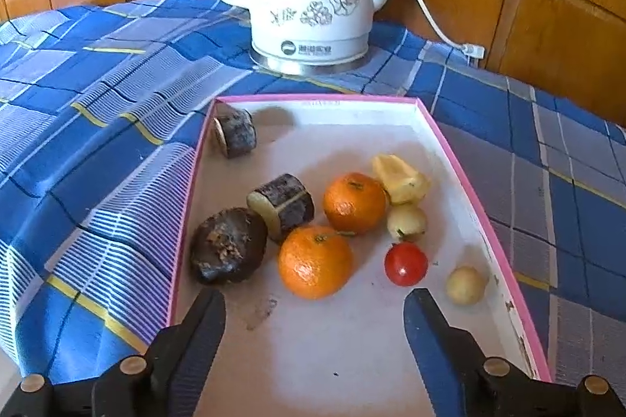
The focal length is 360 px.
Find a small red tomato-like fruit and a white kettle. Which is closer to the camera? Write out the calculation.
Small red tomato-like fruit: pixel (406, 263), depth ≈ 19.9 cm
White kettle: pixel (310, 5), depth ≈ 34.8 cm
Compare the depths: 19.9 < 34.8
Answer: small red tomato-like fruit
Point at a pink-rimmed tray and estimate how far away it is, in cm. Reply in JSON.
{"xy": [482, 225], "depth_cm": 21.9}
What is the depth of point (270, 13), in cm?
36.6
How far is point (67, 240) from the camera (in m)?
0.220
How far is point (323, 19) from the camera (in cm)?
35.8
